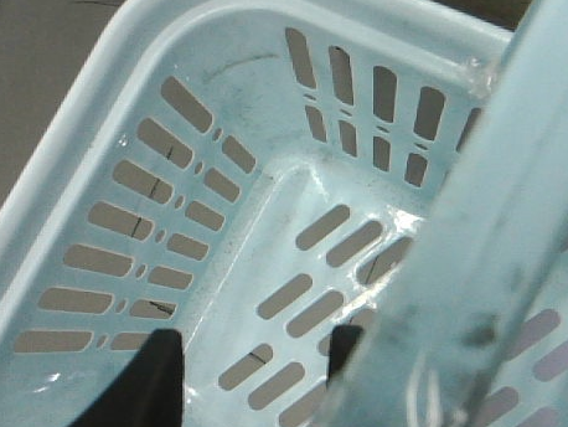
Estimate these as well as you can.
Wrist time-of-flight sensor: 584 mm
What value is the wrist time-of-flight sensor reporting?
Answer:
584 mm
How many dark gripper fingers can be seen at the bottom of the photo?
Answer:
Two
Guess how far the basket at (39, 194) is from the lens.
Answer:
0.196 meters.
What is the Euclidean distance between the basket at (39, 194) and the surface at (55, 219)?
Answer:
0.010 meters.
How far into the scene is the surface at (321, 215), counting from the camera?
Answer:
0.307 meters.
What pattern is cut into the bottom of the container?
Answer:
Rows of rounded, elongated slots
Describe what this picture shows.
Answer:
A robot's dark gripper fingers are at an empty, pale blue plastic basket with slotted sides and base, whose near rim is blurry.
